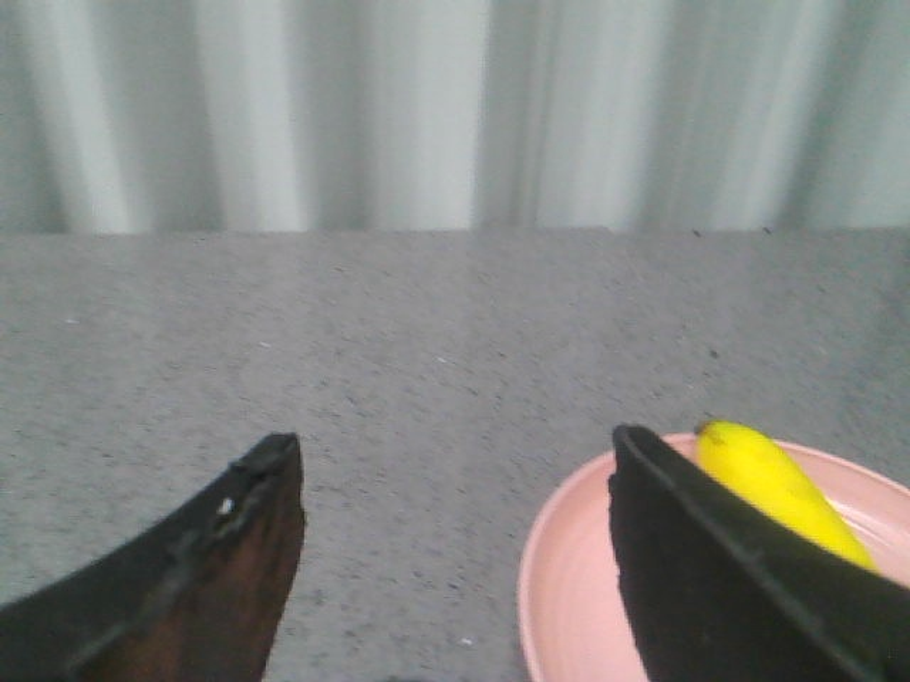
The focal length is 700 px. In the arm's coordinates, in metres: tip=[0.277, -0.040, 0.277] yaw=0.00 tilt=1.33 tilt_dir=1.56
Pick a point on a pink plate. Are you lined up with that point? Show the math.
Pink plate: pixel (576, 638)
Going straight down, the gripper lands: below the image
Gap right in the image ≈ 0.061 m
Gap up in the image ≈ 0.078 m
Image right, in the arm's axes = (cos(yaw), sin(yaw)) = (cos(0.00), sin(0.00)) = (1.000, 0.000)
Image up, in the arm's axes = (-sin(yaw), cos(yaw)) = (0.000, 1.000)
Move = gap right × image right + gap up × image up = 0.061 × (1.000, 0.000) + 0.078 × (0.000, 1.000) = (0.061, 0.078) m
New position = tip + move = (0.277, -0.040) + (0.061, 0.078) = (0.338, 0.038) m
Length of the move = √(0.061² + 0.078²) = 0.099 m
Lined up (within 0.02 m)? 0.099 ≥ 0.02, so no
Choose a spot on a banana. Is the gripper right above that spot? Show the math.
Banana: pixel (737, 455)
Going straight down, the gripper lands: below the image
Gap right in the image ≈ 0.133 m
Gap up in the image ≈ 0.140 m
Image right, in the arm's axes = (cos(yaw), sin(yaw)) = (cos(0.00), sin(0.00)) = (1.000, 0.000)
Image up, in the arm's axes = (-sin(yaw), cos(yaw)) = (0.000, 1.000)
Move = gap right × image right + gap up × image up = 0.133 × (1.000, 0.000) + 0.140 × (0.000, 1.000) = (0.133, 0.140) m
New position = tip + move = (0.277, -0.040) + (0.133, 0.140) = (0.410, 0.100) m
Length of the move = √(0.133² + 0.140²) = 0.193 m
Lined up (within 0.02 m)? 0.193 ≥ 0.02, so no
